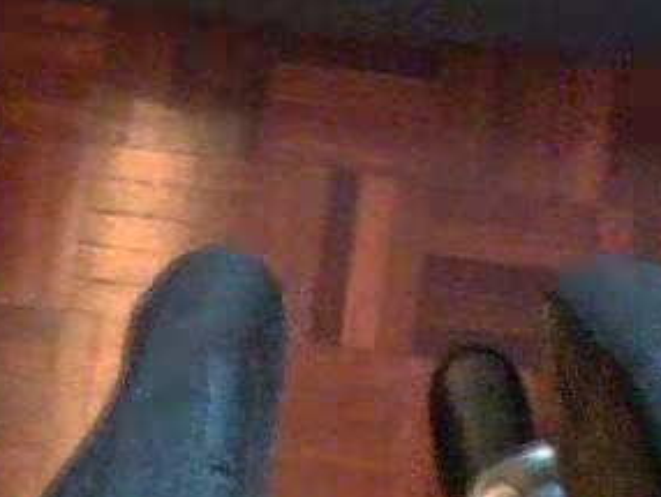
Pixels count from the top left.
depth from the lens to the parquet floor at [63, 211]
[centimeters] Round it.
68 centimeters.
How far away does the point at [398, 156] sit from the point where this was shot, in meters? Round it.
0.69 meters.
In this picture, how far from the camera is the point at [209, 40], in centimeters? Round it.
69 centimeters.
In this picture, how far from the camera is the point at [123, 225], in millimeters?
680 millimeters.
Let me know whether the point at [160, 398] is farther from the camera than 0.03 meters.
Yes.
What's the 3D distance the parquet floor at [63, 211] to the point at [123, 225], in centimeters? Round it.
5 centimeters.
